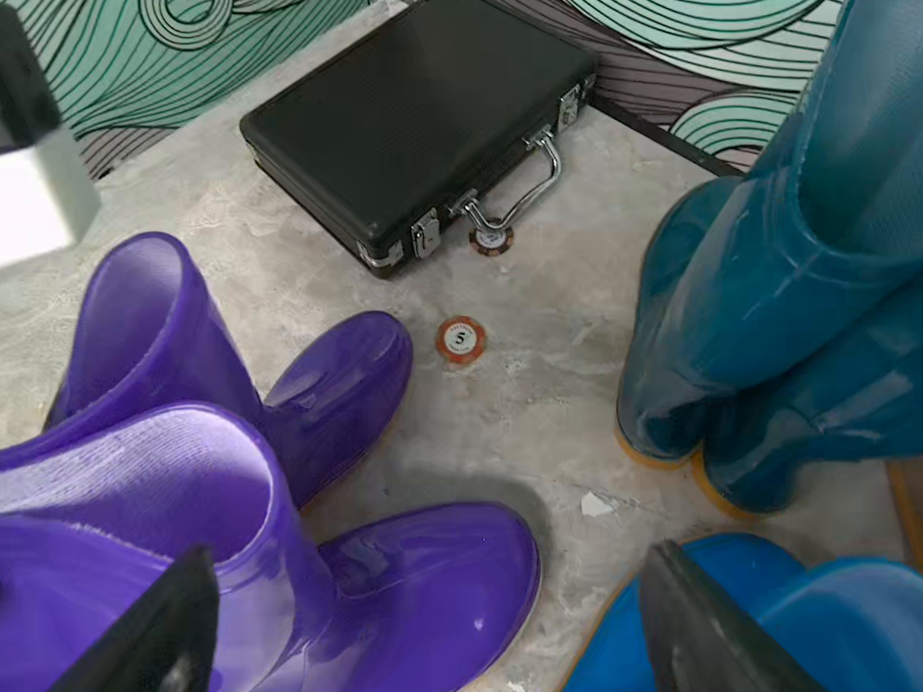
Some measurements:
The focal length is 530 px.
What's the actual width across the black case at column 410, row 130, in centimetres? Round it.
Width-wise, the black case at column 410, row 130 comes in at 20 cm.
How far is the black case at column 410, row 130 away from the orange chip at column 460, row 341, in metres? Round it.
The black case at column 410, row 130 and the orange chip at column 460, row 341 are 0.18 m apart.
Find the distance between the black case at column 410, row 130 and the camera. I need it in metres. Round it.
The black case at column 410, row 130 appears at a camera distance of 0.48 m.
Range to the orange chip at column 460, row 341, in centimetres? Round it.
The range from the camera to the orange chip at column 460, row 341 is 43 cm.
